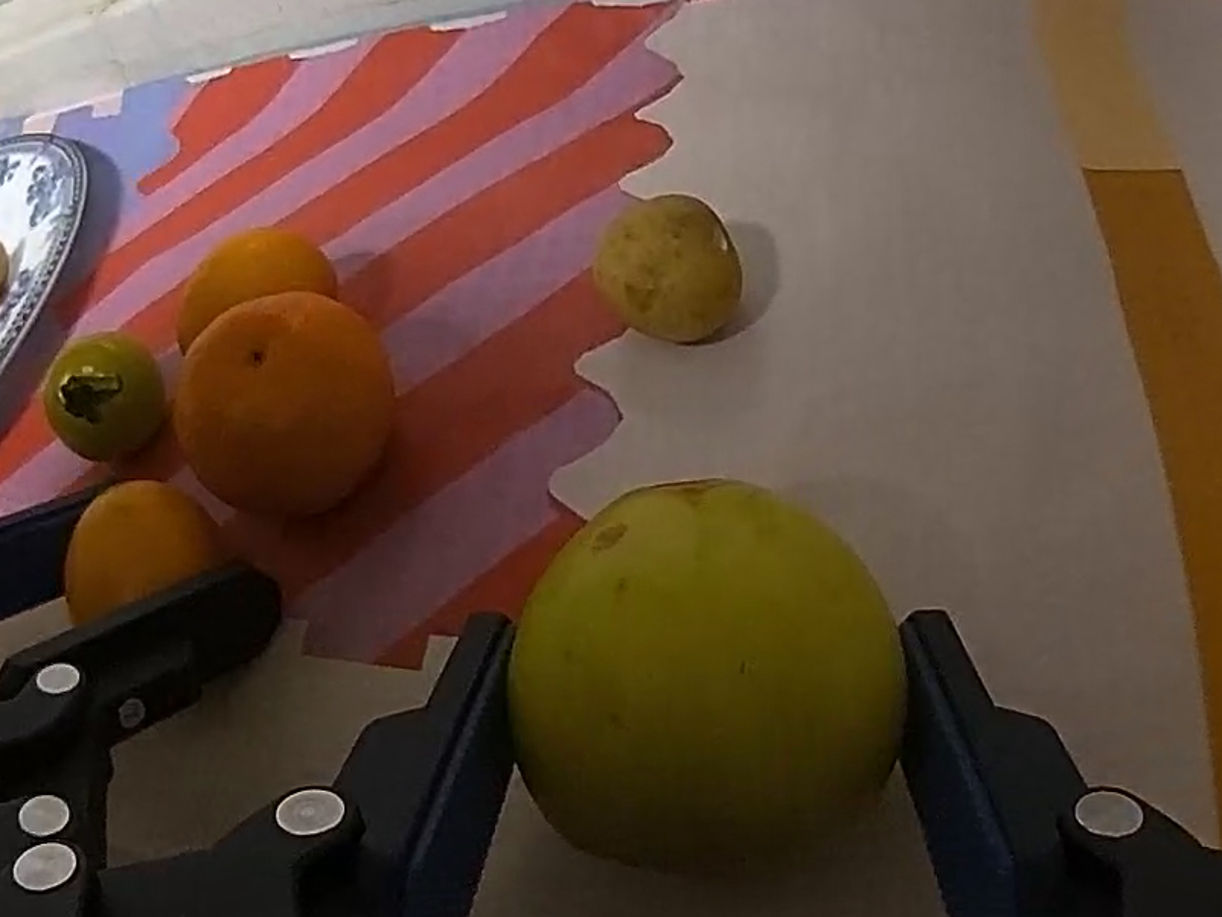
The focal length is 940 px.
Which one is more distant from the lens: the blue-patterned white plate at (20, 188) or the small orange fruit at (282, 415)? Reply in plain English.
Comparing how far the blue-patterned white plate at (20, 188) and the small orange fruit at (282, 415) are from the camera, the farther is the blue-patterned white plate.
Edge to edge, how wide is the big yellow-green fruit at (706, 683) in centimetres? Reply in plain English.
The true width of the big yellow-green fruit at (706, 683) is 4.4 centimeters.
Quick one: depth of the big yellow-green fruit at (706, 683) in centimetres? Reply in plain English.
From where the picture was taken, the big yellow-green fruit at (706, 683) is about 9.3 centimeters away.
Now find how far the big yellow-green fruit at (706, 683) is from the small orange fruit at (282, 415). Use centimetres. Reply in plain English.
The big yellow-green fruit at (706, 683) lies at a distance from the small orange fruit at (282, 415) of about 9.5 centimeters.
